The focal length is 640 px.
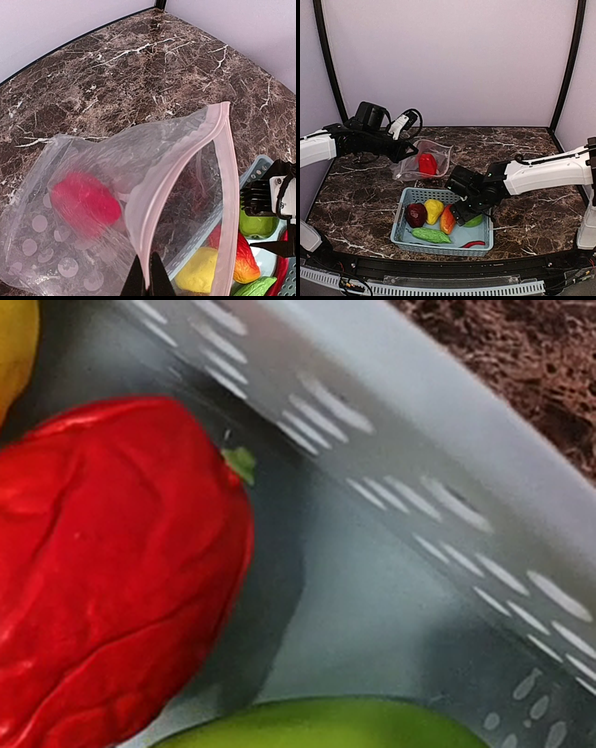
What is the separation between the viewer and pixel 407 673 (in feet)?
0.434

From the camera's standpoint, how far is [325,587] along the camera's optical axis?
12.9cm

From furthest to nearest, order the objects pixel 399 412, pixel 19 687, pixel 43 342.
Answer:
pixel 43 342 > pixel 19 687 > pixel 399 412

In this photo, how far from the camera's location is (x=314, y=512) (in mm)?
127

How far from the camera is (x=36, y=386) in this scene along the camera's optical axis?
0.122m

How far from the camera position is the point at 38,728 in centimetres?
8.5

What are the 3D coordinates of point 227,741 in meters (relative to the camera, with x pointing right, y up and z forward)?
(-0.010, -0.030, 0.083)

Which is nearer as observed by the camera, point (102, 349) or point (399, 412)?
point (399, 412)

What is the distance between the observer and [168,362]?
0.123 m

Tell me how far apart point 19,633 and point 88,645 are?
0.39 inches

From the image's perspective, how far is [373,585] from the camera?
0.425 feet

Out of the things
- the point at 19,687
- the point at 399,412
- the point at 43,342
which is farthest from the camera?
the point at 43,342

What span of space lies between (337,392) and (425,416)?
0.039 ft

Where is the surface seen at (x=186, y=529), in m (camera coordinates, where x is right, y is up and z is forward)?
(-0.016, -0.001, 0.093)

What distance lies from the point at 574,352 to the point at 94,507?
4.17 inches

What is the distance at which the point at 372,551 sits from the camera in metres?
0.129

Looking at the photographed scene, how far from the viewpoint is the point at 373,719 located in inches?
3.41

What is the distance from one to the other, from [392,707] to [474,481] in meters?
0.051

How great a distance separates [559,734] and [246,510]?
0.092 m

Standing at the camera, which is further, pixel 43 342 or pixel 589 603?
pixel 43 342

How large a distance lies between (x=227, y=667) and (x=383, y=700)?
4.6cm

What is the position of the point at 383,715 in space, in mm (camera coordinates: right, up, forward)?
(12, -27, 88)

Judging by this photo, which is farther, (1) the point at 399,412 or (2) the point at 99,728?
(2) the point at 99,728
